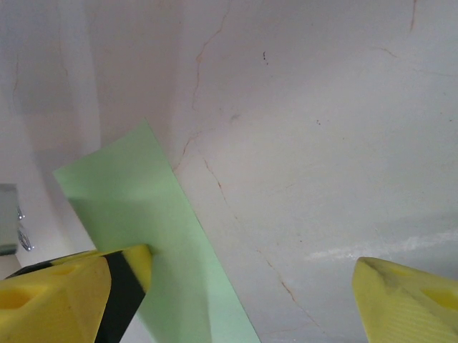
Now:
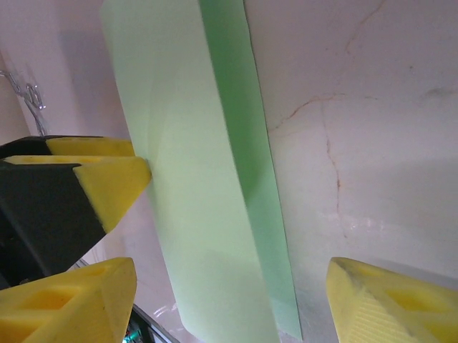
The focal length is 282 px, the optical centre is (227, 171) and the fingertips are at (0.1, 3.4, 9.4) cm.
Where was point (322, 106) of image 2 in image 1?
[195, 142]
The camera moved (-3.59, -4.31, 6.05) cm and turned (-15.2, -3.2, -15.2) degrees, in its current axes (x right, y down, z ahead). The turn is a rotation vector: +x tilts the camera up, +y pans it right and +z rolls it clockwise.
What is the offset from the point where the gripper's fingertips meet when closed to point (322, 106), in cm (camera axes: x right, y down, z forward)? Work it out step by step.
Match in image 1: (195, 142)
Lens distortion: small
Without the rotation = (195, 142) rotated by (15.2, 3.2, 15.2) degrees = (229, 58)
Parallax in x = 229 - 322 = -93 px
Pixels from centre = 229 - 227 = 2 px
Depth = (focal length * move right - pixels from centre * move ahead) / parallax = (282 * (-3.59) - 2 * 6.05) / (-93) = (-1012.38 - 12.1) / (-93) = -1024.48 / (-93) = 11.0 cm
Right of the camera = (x - centre x) * depth / focal length = (322 - 227) * 11.0 / 282 = 3.7 cm
Down from the camera = (y - centre y) * depth / focal length = (106 - 171) * 11.0 / 282 = -2.5 cm
Offset = (right, down, depth) - fingertips = (3.7, -2.5, 11.0) - (0.1, 3.4, 9.4) = (3.6, -5.9, 1.6) cm
If I closed now, would that point be between the fingertips? no
